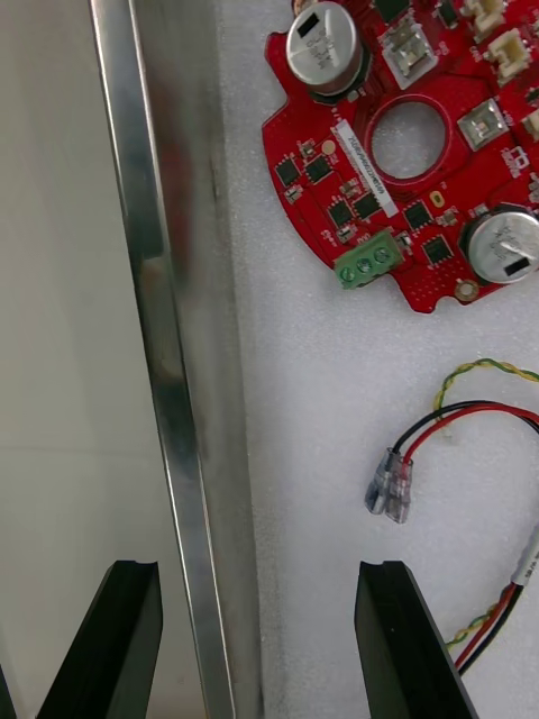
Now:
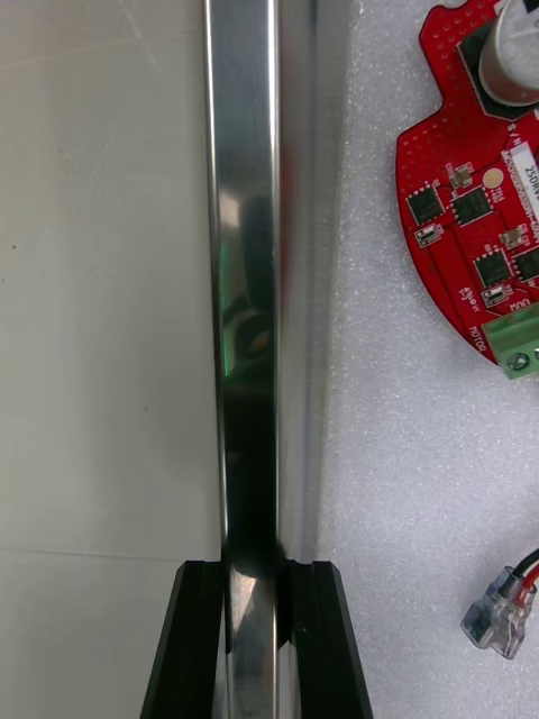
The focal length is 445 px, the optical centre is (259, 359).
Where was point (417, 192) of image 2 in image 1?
[280, 163]
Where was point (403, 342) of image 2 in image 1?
[289, 276]
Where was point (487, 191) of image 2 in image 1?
[327, 157]
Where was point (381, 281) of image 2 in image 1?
[267, 231]
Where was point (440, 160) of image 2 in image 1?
[292, 138]
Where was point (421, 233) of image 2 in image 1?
[288, 192]
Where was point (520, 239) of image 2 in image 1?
[354, 189]
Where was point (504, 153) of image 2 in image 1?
[332, 128]
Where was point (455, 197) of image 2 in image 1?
[306, 163]
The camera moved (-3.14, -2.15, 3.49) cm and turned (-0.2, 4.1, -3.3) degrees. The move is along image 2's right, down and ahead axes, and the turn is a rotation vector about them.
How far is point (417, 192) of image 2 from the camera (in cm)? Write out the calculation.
Match in image 1: (280, 163)
Lens distortion: small
With the camera's turn undone = (280, 163) rotated by (0.2, -4.1, 3.3) degrees = (259, 162)
Shift in x = 259 - 417 = -158 px
Pixels from centre = 259 - 259 = 0 px
Depth = (focal length * move right - pixels from centre * move ahead) / shift = (445 * (-3.14) - 0 * 3.49) / (-158) = (-1397.3 - 0) / (-158) = -1397.3 / (-158) = 8.8 cm
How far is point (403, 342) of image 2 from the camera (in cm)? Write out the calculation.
Match in image 1: (289, 276)
Lens distortion: small
With the camera's turn undone = (289, 276) rotated by (0.2, -4.1, 3.3) degrees = (262, 276)
Shift in x = 262 - 403 = -141 px
Pixels from centre = 262 - 259 = 3 px
Depth = (focal length * move right - pixels from centre * move ahead) / shift = (445 * (-3.14) - 3 * 3.49) / (-141) = (-1397.3 - 10.47) / (-141) = -1407.77 / (-141) = 10.0 cm
